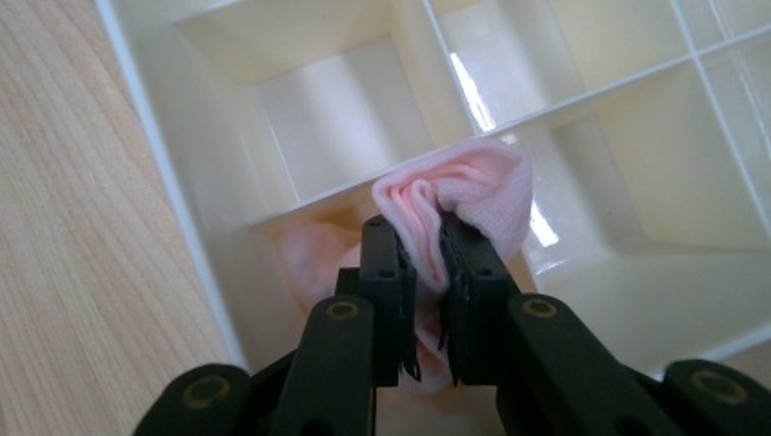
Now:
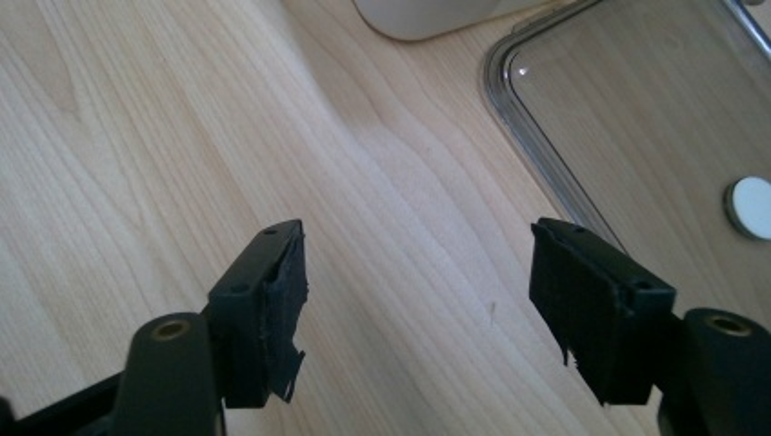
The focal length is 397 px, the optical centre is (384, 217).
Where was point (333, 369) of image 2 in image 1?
out of view
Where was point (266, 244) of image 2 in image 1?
on the gripper
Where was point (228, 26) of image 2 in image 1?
[166, 327]
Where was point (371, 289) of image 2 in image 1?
out of view
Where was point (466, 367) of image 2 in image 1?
out of view
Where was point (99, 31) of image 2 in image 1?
[29, 345]
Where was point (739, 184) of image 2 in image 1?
out of view
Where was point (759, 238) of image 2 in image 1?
out of view
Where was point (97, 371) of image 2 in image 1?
out of view
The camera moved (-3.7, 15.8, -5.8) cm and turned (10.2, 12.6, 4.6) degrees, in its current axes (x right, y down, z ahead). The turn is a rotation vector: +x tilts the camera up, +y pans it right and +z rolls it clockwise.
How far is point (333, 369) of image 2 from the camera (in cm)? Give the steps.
Match in image 1: out of view, so can't triangulate
Depth by eye: about 15.2 cm
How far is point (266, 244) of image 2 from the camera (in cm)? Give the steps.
Match in image 1: it moves with the camera, so can't triangulate
Depth by eye: about 8.4 cm
